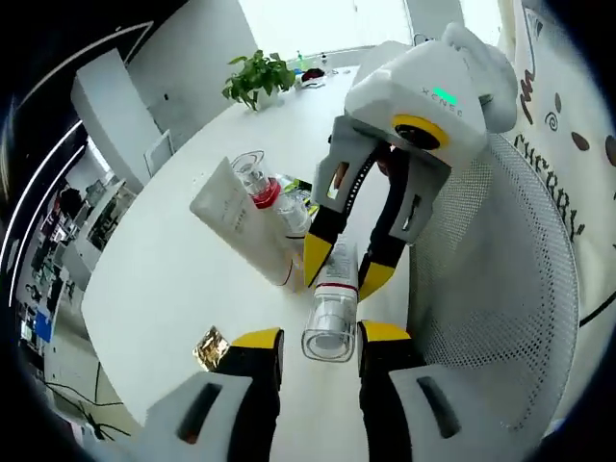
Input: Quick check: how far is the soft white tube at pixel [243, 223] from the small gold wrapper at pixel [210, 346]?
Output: The segment joining the soft white tube at pixel [243, 223] and the small gold wrapper at pixel [210, 346] has a length of 211 mm.
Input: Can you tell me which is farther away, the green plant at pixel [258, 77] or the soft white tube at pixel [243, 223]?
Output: Between the soft white tube at pixel [243, 223] and the green plant at pixel [258, 77], the one that lies farther from the camera is the green plant.
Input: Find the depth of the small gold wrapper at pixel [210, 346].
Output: The distance from the camera to the small gold wrapper at pixel [210, 346] is 238 mm.
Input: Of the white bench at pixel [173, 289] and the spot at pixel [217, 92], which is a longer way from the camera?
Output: Comparing how far the white bench at pixel [173, 289] and the spot at pixel [217, 92] are from the camera, the farther is the spot at pixel [217, 92].
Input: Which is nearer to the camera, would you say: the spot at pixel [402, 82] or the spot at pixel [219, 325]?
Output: Looking at the spot at pixel [402, 82] and the spot at pixel [219, 325], what sits nearer the lens is the spot at pixel [402, 82].
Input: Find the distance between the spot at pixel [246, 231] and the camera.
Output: The distance between the lens and the spot at pixel [246, 231] is 174 mm.
